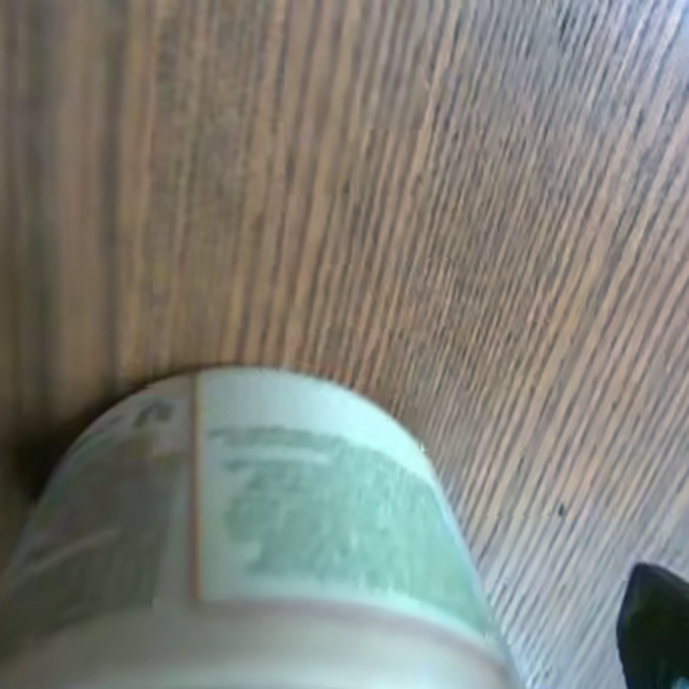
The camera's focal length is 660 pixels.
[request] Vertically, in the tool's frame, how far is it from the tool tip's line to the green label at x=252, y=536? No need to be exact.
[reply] Up by 29 millimeters
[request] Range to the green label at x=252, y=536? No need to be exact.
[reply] 64 millimeters
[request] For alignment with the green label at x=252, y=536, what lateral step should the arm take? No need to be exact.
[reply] Left by 3 millimeters
